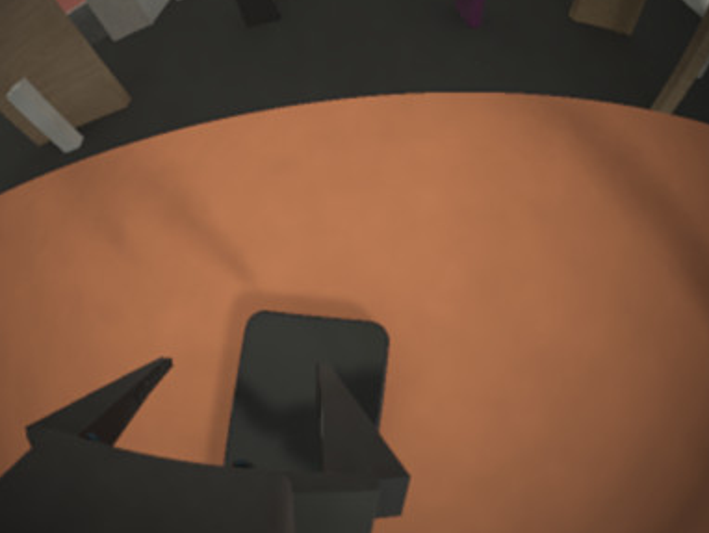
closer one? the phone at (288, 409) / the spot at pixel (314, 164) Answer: the phone at (288, 409)
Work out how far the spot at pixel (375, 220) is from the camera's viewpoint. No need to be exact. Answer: 18 centimetres
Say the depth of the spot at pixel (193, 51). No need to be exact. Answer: 133 centimetres
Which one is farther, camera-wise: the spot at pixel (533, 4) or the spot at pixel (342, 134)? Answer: the spot at pixel (533, 4)
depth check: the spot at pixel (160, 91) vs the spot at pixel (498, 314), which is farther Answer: the spot at pixel (160, 91)
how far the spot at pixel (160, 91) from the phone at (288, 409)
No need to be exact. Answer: 166 centimetres
